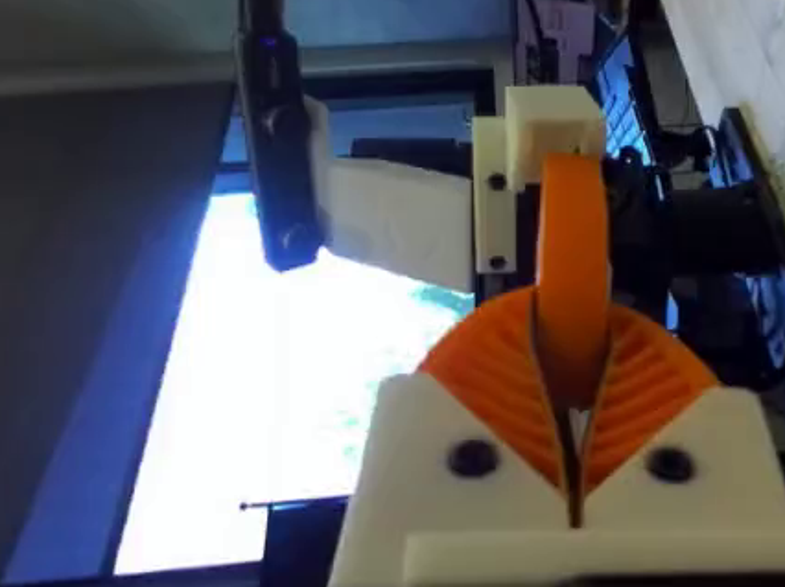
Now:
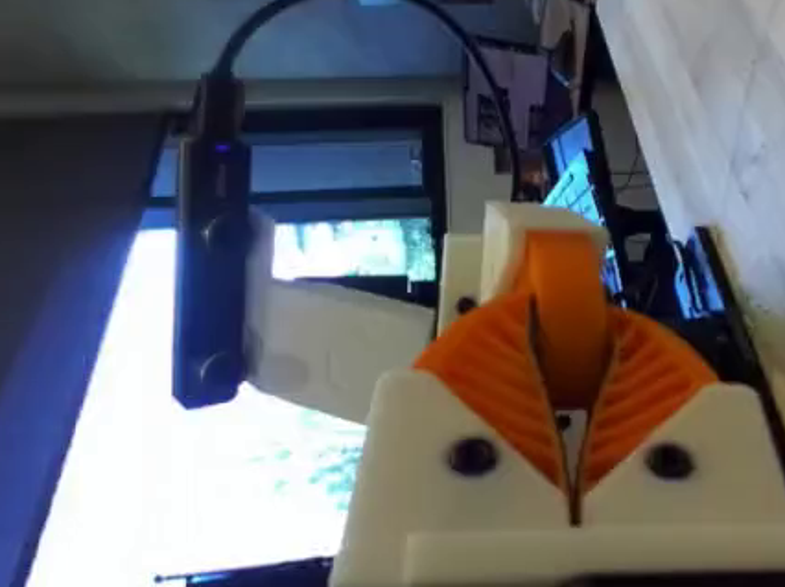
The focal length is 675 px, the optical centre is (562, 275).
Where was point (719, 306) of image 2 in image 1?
[748, 175]
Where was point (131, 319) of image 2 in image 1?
[209, 276]
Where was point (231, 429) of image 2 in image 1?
[302, 379]
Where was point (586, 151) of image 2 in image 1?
[627, 67]
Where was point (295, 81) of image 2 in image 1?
[353, 47]
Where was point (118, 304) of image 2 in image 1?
[197, 263]
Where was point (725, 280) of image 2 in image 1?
[753, 152]
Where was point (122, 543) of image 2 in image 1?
[208, 480]
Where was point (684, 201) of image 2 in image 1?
[718, 90]
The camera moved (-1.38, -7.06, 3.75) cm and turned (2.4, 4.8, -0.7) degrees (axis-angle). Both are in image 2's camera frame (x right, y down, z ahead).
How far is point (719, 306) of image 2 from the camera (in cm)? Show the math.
In image 1: (748, 175)
Lens distortion: small
With the camera's turn undone = (748, 175) rotated by (-2.4, -4.8, 0.7) degrees = (689, 207)
Disparity in y = 207 - 306 = -99 px
Pixels from centre = 207 - 275 = -68 px
Depth = (focal length * move down - pixels from centre * move ahead) / disparity = (675 * (-7.06) - (-68) * 3.75) / (-99) = (-4765.5 - (-255)) / (-99) = -4510.5 / (-99) = 45.6 cm
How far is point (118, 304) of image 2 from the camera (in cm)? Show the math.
In image 1: (197, 263)
Lens distortion: small
With the camera's turn undone = (197, 263) rotated by (-2.4, -4.8, 0.7) degrees = (120, 286)
Disparity in y = 286 - 304 = -18 px
Pixels from centre = 286 - 275 = 11 px
Depth = (focal length * move down - pixels from centre * move ahead) / disparity = (675 * (-7.06) - 11 * 3.75) / (-18) = (-4765.5 - 41.25) / (-18) = -4806.75 / (-18) = 267.0 cm
